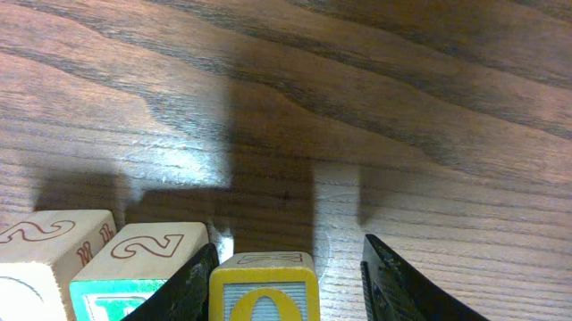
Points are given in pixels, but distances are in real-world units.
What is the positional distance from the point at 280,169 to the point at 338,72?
0.120 ft

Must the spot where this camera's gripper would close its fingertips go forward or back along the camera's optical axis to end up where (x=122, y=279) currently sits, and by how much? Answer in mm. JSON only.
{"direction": "back", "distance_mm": 18}

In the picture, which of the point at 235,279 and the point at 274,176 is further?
the point at 274,176

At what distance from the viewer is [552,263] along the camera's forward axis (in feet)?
0.36

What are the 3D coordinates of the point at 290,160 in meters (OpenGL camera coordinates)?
(0.003, -0.001, -0.098)

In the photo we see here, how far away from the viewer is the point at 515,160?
0.10m

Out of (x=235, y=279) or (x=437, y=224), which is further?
(x=437, y=224)

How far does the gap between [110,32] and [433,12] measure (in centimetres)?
9.6

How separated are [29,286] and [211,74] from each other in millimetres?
76

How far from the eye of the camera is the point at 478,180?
101 millimetres

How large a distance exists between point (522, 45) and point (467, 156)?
0.121ft

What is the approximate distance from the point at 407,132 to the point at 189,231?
8.1 centimetres

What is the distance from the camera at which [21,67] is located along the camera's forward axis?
88 millimetres

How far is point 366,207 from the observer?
103 millimetres

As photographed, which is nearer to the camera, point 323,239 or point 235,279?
point 235,279

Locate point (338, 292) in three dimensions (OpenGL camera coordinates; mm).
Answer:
(22, -53, -114)

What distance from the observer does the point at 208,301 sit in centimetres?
8.0

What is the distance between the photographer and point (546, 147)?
97 millimetres

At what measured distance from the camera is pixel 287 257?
0.310 feet

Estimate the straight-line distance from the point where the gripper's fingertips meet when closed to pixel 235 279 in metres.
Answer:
0.02

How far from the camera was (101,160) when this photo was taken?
0.10 metres

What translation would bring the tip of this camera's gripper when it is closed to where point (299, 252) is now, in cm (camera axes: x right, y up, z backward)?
(0.6, 0.2, -0.8)

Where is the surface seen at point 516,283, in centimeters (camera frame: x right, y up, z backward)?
(9.2, -5.0, -11.4)

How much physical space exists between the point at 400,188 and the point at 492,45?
5.2cm

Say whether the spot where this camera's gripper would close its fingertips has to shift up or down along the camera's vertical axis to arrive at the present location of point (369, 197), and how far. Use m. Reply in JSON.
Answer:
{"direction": "up", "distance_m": 0.021}
